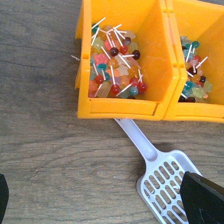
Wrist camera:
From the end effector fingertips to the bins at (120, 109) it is 16.1 cm.
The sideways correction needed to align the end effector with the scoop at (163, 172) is 10.1 cm right.
